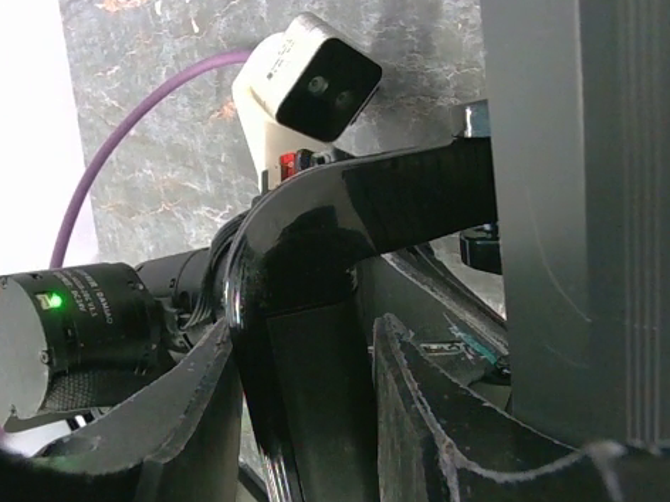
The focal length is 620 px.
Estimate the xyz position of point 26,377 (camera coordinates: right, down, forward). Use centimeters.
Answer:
(-11.5, 4.7, 22.3)

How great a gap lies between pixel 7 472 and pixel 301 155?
195 millimetres

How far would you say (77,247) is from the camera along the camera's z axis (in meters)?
0.738

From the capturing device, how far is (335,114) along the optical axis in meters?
0.259

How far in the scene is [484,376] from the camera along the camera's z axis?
18.7 centimetres

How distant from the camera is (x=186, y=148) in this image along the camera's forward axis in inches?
17.84

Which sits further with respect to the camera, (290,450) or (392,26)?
(392,26)

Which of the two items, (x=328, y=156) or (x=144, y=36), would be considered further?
(x=144, y=36)

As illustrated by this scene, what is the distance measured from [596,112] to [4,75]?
647mm

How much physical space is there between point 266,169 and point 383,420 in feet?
0.450

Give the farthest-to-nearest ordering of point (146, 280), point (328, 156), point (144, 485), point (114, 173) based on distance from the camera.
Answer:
point (114, 173), point (146, 280), point (328, 156), point (144, 485)

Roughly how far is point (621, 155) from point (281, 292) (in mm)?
65

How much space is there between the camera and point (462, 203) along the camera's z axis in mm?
126

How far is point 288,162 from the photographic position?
0.756ft

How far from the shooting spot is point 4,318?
0.228 meters

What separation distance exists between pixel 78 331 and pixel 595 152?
198 mm

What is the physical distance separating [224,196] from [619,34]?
1.215 feet

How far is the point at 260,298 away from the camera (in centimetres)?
12.0

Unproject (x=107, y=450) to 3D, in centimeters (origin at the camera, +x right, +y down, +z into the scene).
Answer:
(-2.6, 2.3, 6.9)

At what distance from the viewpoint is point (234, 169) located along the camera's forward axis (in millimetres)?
414

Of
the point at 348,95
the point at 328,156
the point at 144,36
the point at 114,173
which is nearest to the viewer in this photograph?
the point at 328,156

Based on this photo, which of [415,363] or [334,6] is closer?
[415,363]

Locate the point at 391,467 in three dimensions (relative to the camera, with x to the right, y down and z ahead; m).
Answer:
(0.010, 0.039, 0.112)
